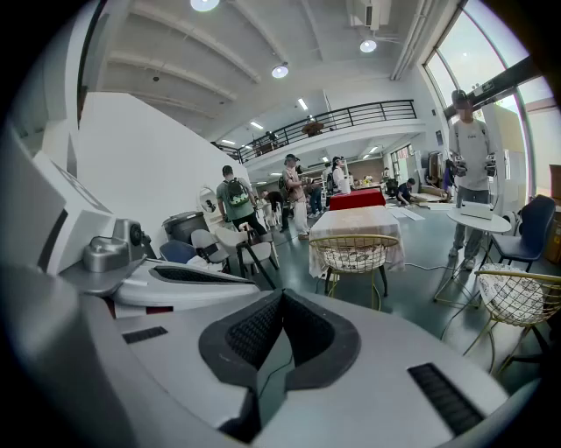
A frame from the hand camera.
How far does the camera sit from the chair near 355,253 (m)? Format: JSON
Answer: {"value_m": 0.86}
Is the camera more than 2 metres away from the spot at 279,103? Format: JSON
Answer: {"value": true}
Give me the range from the camera to the spot at 327,222. (in m) Format: JSON
Answer: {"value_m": 1.07}
